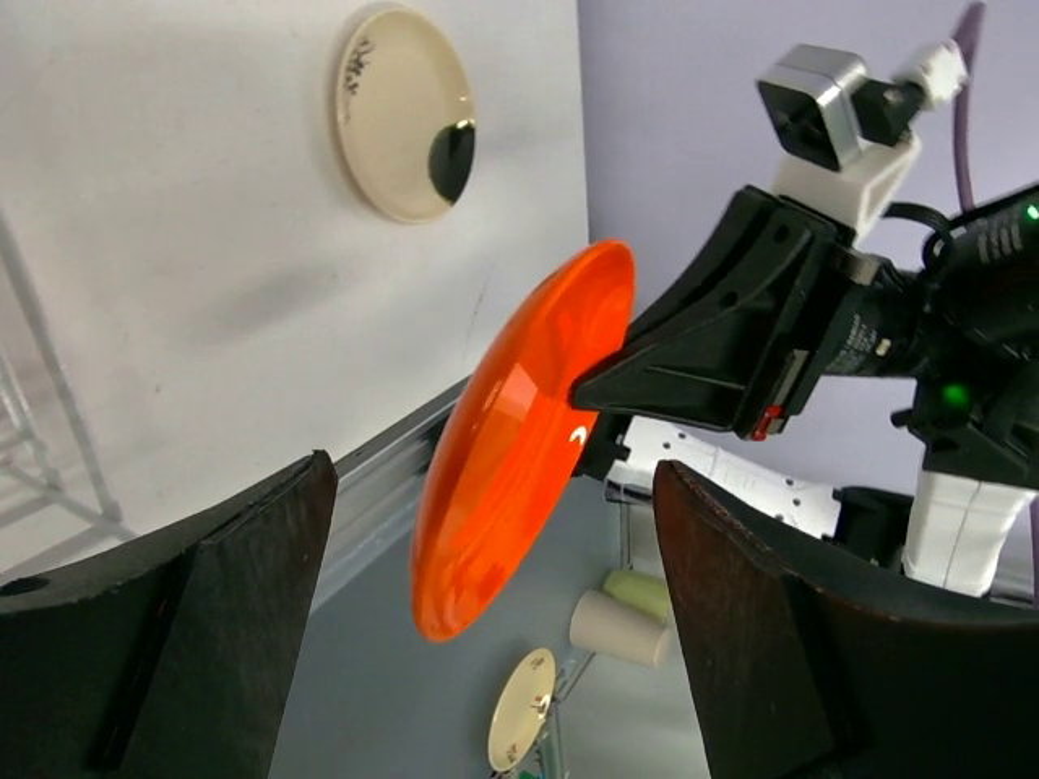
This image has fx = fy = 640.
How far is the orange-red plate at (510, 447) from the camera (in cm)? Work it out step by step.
Physical size ≈ 15.4 cm
Edges: (422, 633), (606, 243)
Apparent size = √((606 - 422)² + (633 - 243)²) = 431 px
Depth = focal length · physical size / apparent size = 640 · 15.4 / 431 = 22.9 cm
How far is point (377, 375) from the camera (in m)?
0.516
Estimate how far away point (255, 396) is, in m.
0.423
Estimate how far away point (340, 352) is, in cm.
47.9
